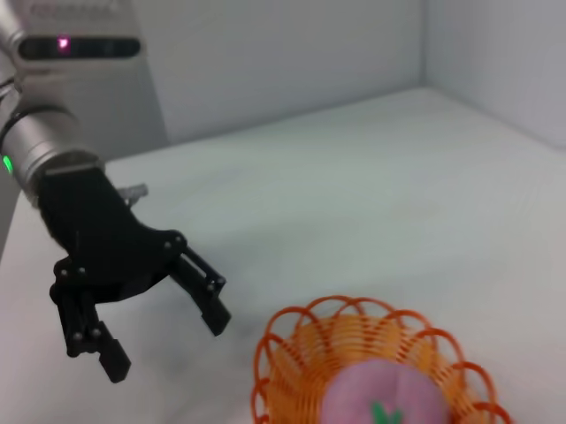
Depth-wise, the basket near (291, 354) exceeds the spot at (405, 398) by 2.9 inches.
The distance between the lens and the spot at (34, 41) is 12.8 inches.
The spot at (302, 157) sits 26.1 inches from the camera.
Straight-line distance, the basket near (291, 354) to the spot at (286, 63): 20.8 inches.
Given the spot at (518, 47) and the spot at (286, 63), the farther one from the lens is the spot at (286, 63).
